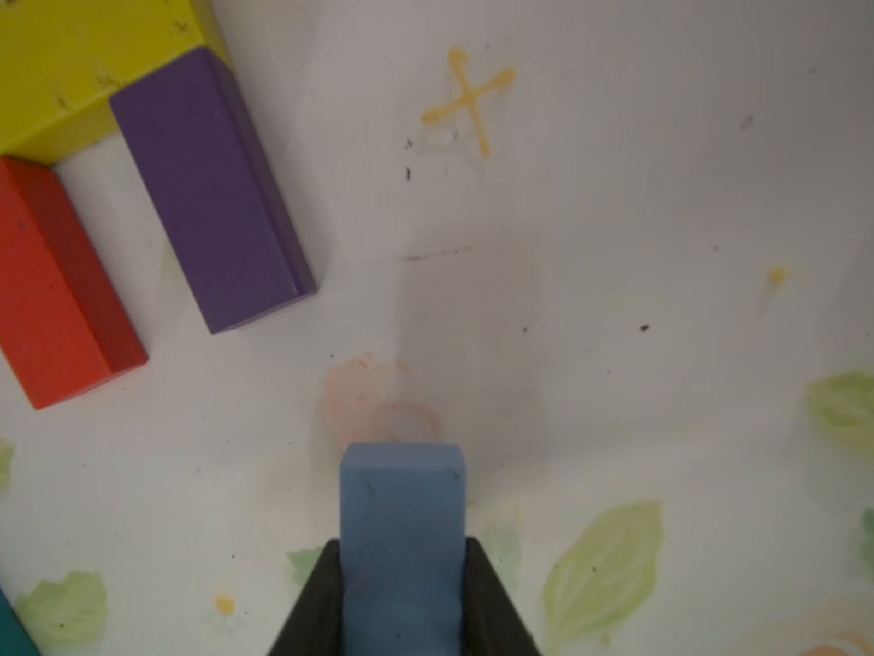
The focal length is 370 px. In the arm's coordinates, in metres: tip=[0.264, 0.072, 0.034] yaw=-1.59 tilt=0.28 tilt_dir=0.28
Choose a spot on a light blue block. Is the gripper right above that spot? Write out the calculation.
Light blue block: at (402, 499)
Spot straight below the gripper: (404, 548)
Gap right in the picture ~ 0.001 m
Gap up in the picture ~ 0.022 m
Picture right, in the arm's axes = (cos(yaw), sin(yaw)) = (cos(-1.59), sin(-1.59)) = (-0.019, -1.000)
Picture up, in the arm's axes = (-sin(yaw), cos(yaw)) = (1.000, -0.019)
Move = gap right * picture right + gap up * picture up = 0.001 * (-0.019, -1.000) + 0.022 * (1.000, -0.019) = (0.022, -0.001) m
Target = tip + move = (0.264, 0.072) + (0.022, -0.001) = (0.286, 0.071) m
Distance to move = sqrt(0.022**2 + (-0.001)**2) = 0.022 m
Lined up (within 0.02 m)? 0.022 >= 0.02, so no
